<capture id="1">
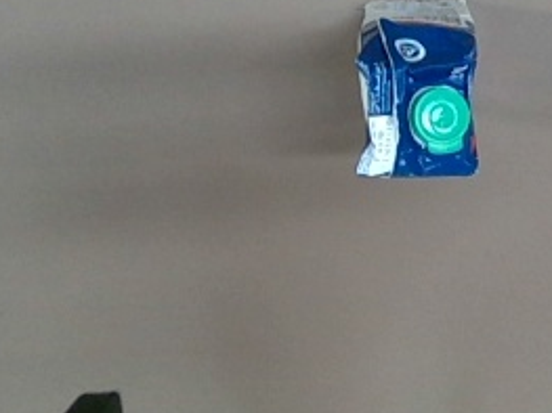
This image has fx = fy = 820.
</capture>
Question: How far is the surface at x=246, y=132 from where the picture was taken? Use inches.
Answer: 25.6

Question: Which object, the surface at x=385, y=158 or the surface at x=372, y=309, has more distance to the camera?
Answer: surface at x=372, y=309

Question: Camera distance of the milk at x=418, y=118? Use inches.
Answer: 16.6

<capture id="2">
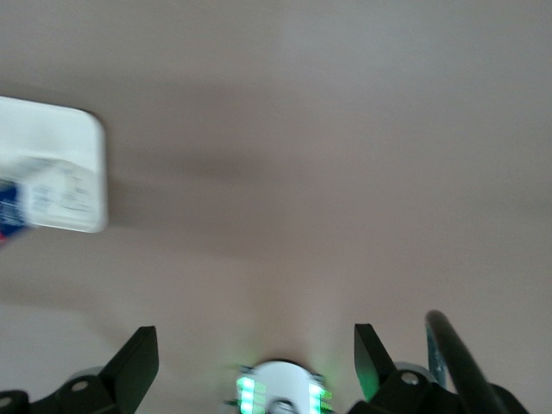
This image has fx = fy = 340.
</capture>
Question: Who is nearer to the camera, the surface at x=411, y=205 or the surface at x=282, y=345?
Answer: surface at x=411, y=205

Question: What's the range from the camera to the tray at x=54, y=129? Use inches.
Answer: 21.3

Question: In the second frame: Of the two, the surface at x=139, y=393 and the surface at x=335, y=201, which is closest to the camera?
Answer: surface at x=139, y=393

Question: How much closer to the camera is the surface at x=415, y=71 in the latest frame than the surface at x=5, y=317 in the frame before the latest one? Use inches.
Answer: 9.7

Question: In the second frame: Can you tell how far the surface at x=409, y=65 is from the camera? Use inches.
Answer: 19.5

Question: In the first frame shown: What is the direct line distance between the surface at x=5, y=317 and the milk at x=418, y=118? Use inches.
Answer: 18.0

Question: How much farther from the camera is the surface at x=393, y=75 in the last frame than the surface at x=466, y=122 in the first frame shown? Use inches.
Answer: 3.1

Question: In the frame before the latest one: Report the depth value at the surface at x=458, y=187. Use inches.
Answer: 25.1

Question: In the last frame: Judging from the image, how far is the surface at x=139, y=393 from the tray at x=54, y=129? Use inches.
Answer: 21.9

